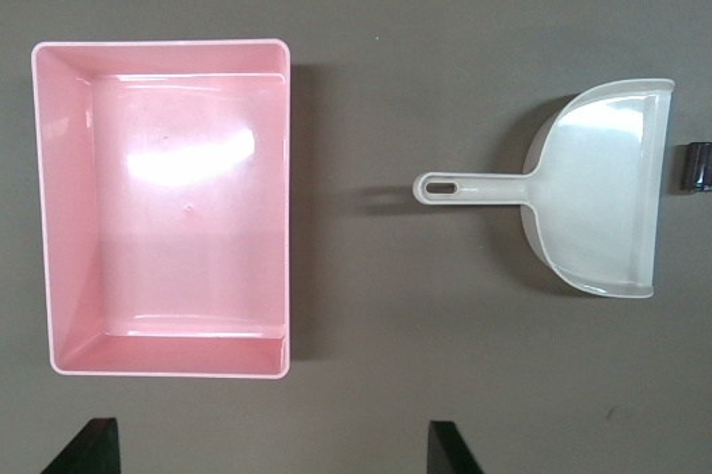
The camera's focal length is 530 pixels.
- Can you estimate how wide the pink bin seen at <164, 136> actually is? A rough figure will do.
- Roughly 10 in.
